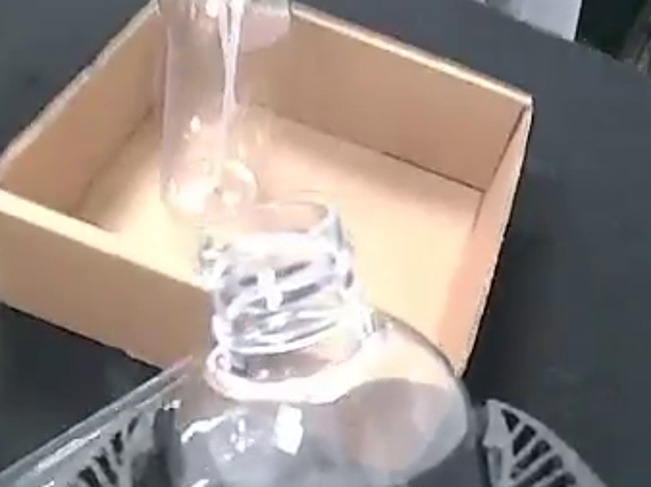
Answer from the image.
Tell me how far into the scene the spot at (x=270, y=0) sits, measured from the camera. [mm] 281
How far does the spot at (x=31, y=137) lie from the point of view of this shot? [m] 0.273
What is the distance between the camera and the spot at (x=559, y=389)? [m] 0.306
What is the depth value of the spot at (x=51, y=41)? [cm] 37.9
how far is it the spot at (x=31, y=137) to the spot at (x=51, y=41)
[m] 0.122
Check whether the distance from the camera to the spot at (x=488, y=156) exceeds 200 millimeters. Yep.
